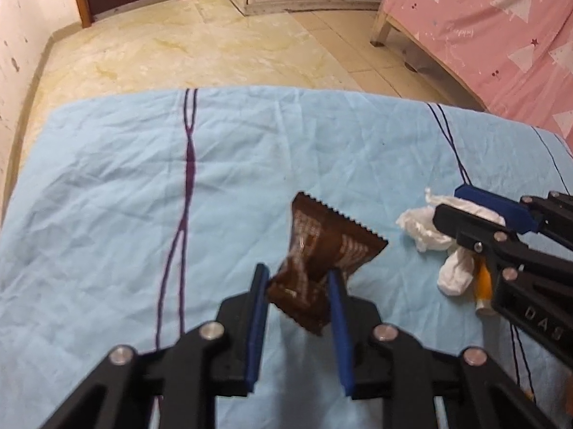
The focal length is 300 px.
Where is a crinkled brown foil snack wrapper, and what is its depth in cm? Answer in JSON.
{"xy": [326, 240], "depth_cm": 12.2}
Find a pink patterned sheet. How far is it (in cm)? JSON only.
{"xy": [492, 0], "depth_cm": 92.2}
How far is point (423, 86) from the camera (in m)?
1.57
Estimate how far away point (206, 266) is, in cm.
15.0
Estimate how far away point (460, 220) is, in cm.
14.9
